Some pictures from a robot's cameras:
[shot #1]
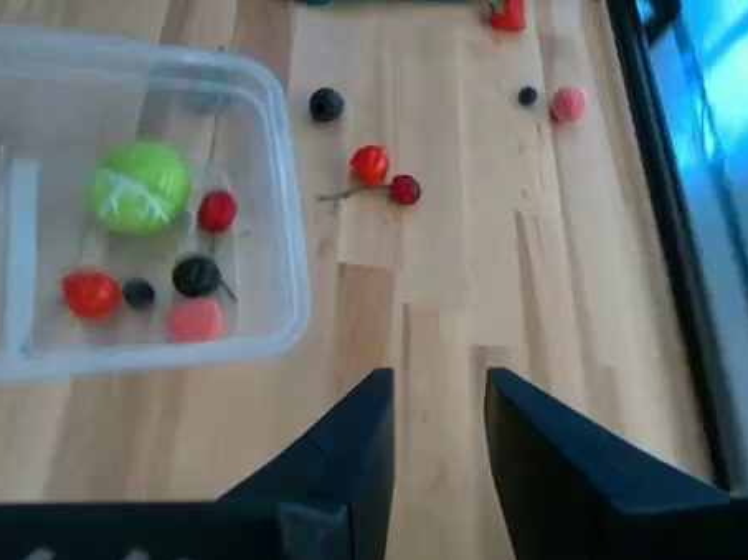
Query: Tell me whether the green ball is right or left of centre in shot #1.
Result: left
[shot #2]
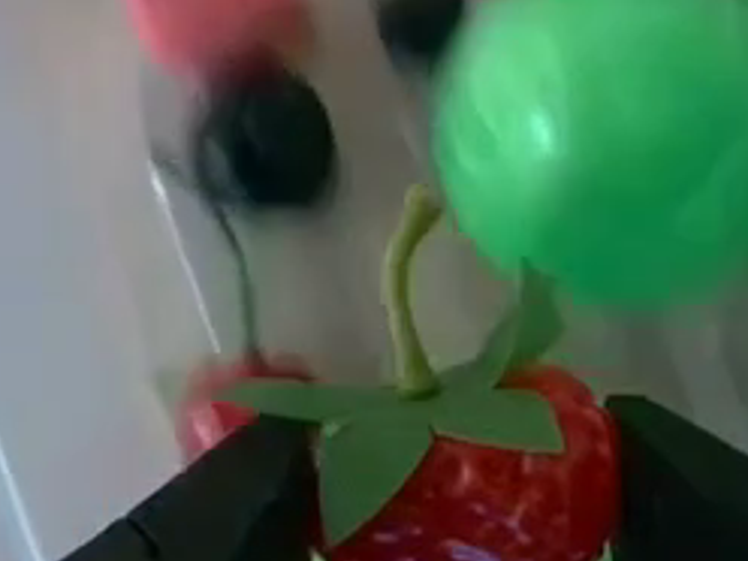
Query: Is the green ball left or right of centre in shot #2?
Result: right
